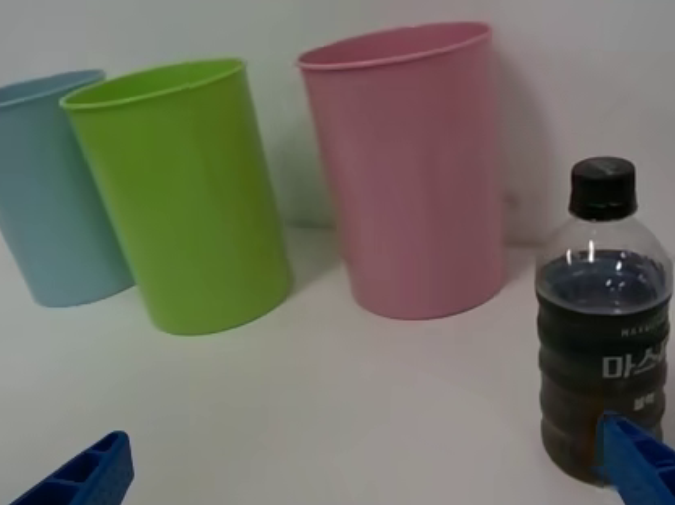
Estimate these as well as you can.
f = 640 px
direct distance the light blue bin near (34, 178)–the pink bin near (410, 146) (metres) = 0.383
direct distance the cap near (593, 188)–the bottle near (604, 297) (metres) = 0.053
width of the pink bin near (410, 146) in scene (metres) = 0.140
